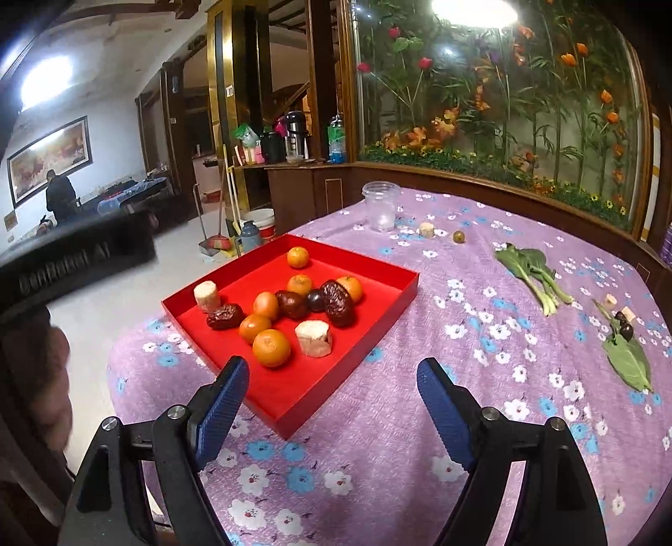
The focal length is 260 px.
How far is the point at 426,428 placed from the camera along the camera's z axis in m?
0.175

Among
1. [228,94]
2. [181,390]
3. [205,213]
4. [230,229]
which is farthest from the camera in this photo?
[205,213]

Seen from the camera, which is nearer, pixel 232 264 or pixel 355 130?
pixel 232 264

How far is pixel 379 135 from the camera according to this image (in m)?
1.341

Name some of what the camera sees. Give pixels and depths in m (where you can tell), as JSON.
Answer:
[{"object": "single leaf", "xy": [630, 363]}, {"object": "purple flowered tablecloth", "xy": [378, 462], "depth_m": 0.156}, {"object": "small round greenish fruit", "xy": [458, 236], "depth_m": 0.437}, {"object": "dark plum", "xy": [316, 299], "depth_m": 0.295}, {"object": "distant person", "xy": [61, 195]}, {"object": "glass flower display", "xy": [504, 105]}]

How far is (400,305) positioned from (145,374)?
29.5 cm

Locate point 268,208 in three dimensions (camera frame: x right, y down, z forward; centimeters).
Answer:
(-53.1, -66.8, 201.6)

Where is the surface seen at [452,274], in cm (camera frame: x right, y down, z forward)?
(18.0, -2.3, 35.6)

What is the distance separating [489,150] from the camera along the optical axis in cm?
102.5

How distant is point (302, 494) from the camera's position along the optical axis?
13.5 centimetres

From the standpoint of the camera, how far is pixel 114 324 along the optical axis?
1423 millimetres

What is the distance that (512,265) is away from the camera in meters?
0.349

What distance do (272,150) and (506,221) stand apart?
1571 mm

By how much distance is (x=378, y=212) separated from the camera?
475mm

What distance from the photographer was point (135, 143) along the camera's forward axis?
120.98 inches

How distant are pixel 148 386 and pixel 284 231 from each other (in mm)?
1782

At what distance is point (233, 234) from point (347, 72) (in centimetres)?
165.4
